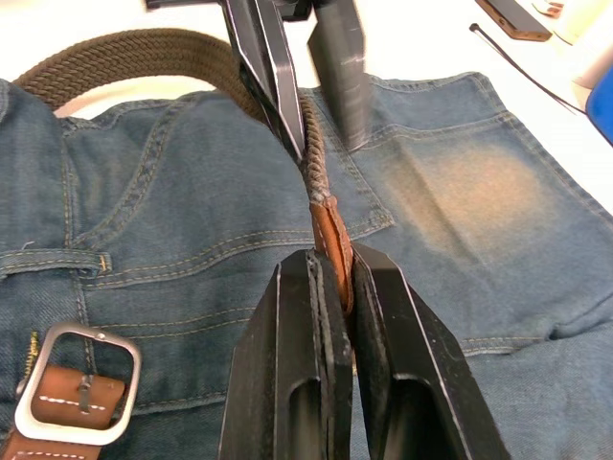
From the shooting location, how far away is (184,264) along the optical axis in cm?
20.5

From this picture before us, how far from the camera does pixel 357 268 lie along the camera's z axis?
82mm

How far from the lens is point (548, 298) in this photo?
266mm

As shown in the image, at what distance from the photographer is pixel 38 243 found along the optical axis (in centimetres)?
18.8

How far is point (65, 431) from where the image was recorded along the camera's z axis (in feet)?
0.428

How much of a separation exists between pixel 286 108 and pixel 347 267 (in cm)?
6.3

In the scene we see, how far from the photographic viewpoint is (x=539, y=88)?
45.9cm

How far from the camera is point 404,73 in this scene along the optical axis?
0.408m

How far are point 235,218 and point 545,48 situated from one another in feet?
1.818

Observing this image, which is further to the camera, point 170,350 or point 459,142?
point 459,142

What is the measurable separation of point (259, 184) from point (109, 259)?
10.1 centimetres

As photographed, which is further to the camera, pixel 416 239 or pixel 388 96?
pixel 388 96

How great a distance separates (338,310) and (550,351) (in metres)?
0.238

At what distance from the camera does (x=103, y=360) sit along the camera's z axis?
0.526ft

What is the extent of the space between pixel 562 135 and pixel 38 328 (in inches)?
19.45

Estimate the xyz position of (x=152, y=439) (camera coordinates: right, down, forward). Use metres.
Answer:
(-0.065, 0.090, 0.157)

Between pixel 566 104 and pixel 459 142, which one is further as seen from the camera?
pixel 566 104

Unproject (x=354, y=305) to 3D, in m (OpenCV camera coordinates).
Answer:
(0.010, 0.017, 0.081)

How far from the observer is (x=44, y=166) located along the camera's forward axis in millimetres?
213

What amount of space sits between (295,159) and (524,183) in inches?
11.71

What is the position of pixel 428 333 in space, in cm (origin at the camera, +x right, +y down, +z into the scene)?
(2.1, 1.9, 6.5)

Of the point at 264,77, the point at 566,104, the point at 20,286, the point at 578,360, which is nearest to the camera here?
the point at 264,77

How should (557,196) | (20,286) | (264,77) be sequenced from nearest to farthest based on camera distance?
(264,77), (20,286), (557,196)
